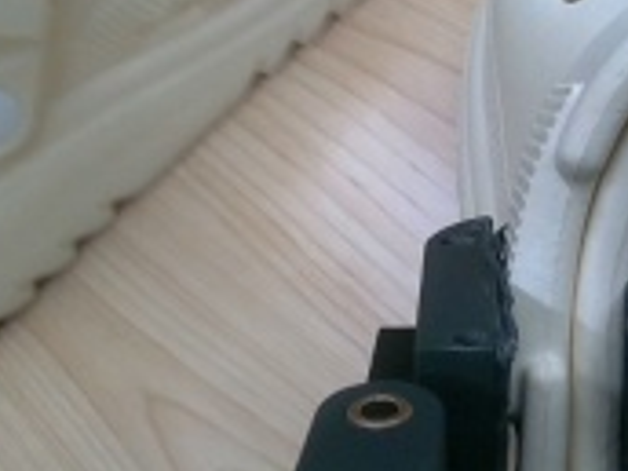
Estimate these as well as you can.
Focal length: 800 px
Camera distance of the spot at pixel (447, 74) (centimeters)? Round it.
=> It's 24 cm away.
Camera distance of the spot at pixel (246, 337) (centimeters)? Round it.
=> It's 22 cm away.
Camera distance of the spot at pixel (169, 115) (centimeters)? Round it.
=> It's 25 cm away.
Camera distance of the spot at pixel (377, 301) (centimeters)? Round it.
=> It's 21 cm away.
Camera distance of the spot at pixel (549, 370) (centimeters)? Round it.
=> It's 8 cm away.
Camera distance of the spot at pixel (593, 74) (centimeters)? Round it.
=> It's 8 cm away.
